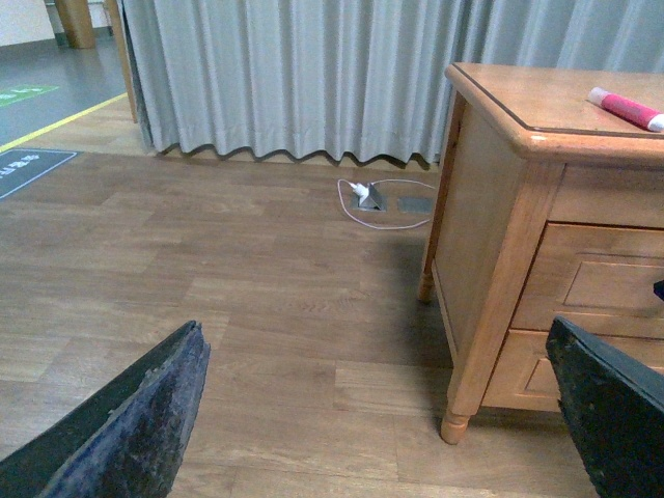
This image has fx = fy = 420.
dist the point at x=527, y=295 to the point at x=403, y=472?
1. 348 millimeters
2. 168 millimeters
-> 1
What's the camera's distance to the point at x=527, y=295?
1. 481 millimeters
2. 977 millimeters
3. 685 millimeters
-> 1
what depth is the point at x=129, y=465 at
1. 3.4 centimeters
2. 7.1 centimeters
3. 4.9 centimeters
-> 2
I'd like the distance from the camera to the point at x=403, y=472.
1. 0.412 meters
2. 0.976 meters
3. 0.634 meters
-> 3
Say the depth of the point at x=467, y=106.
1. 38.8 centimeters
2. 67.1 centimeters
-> 2
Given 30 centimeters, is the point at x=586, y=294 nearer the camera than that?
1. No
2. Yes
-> 1
